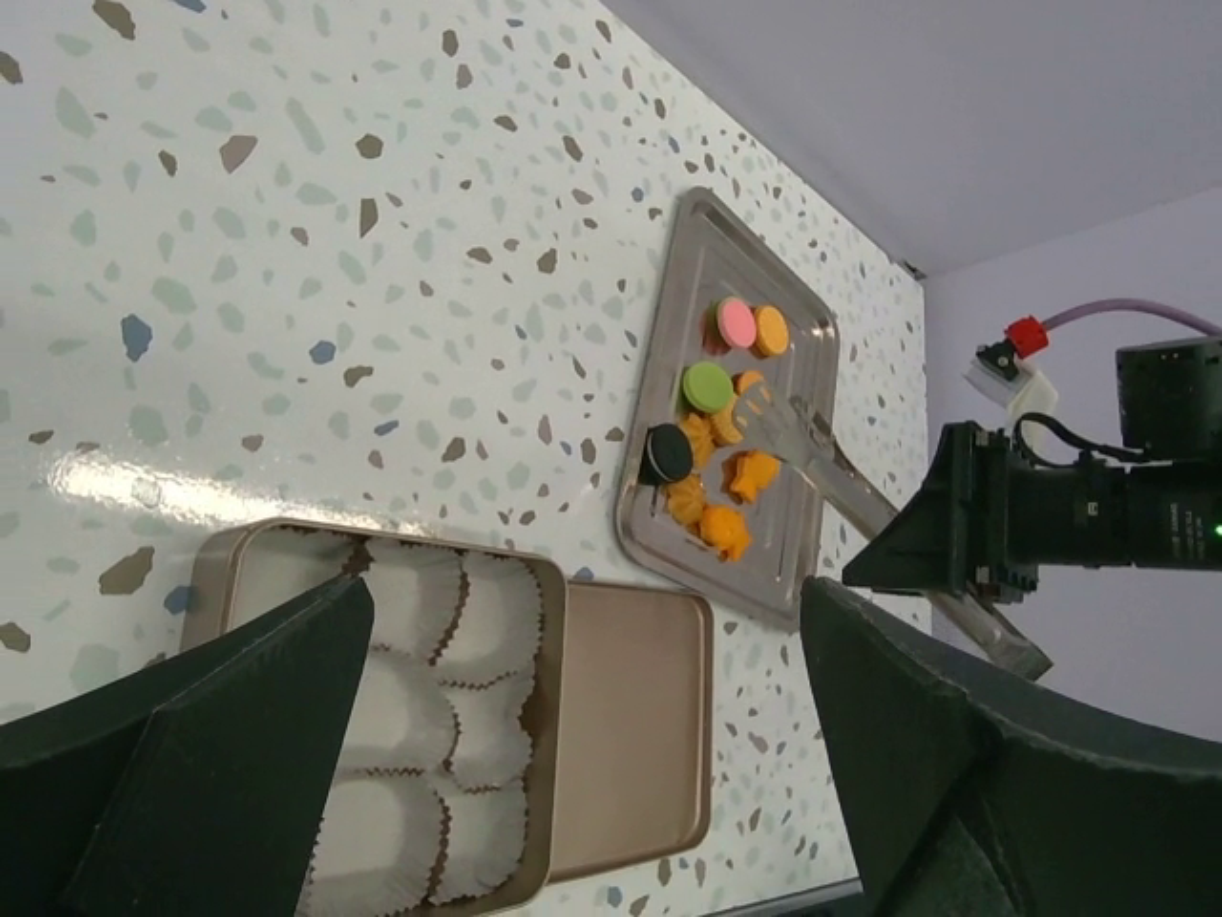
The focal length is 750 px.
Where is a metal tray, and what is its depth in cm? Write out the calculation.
Position in the image: (634, 772)
Opposite edges: (629, 865), (645, 588)
Span in pixels = √((645 - 629)² + (865 - 588)²) = 277 px
Physical span ≈ 18.9 cm
Distance = focal length × physical span / span in pixels = 750 × 18.9 / 277 = 51.2 cm
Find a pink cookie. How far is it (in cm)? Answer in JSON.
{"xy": [736, 319], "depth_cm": 65.8}
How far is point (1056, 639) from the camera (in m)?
0.82
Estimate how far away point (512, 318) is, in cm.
50.2
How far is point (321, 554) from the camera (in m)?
0.37
